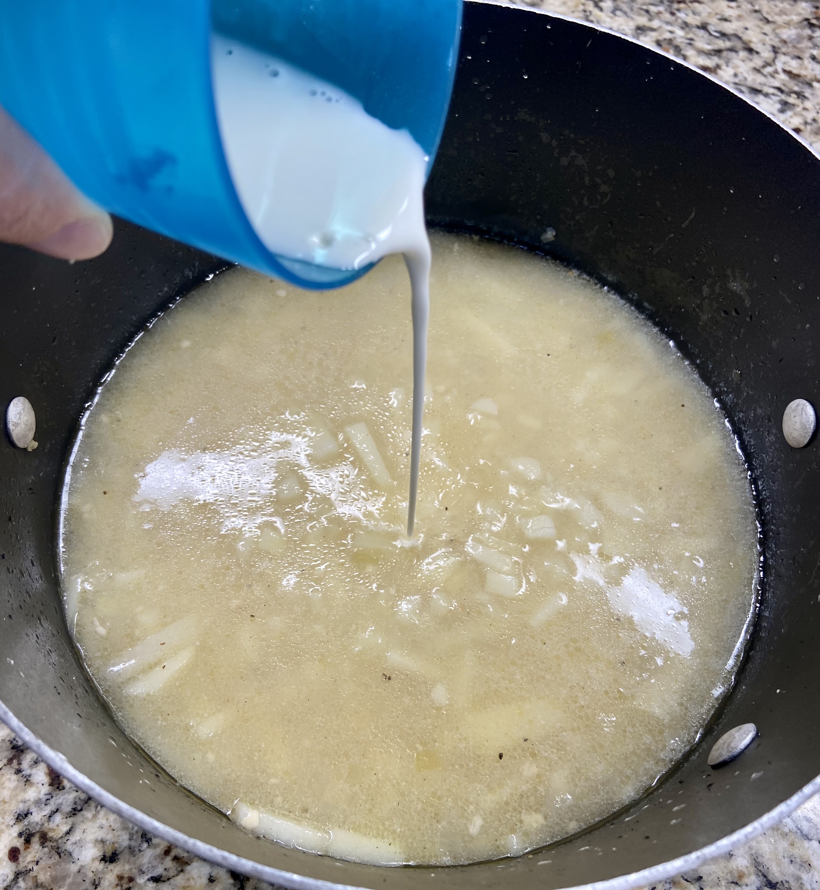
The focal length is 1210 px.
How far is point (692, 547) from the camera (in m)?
0.373
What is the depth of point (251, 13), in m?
0.292
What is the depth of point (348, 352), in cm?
40.1
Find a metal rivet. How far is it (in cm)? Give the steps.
Pixel: (21, 423)
Edges: (17, 397), (26, 448)
Span in pixels = √((26 - 17)² + (448 - 397)²) = 52 px
True span ≈ 1.5 cm
Distance = focal length × true span / span in pixels = 1210 × 1.5 / 52 = 34.9 cm
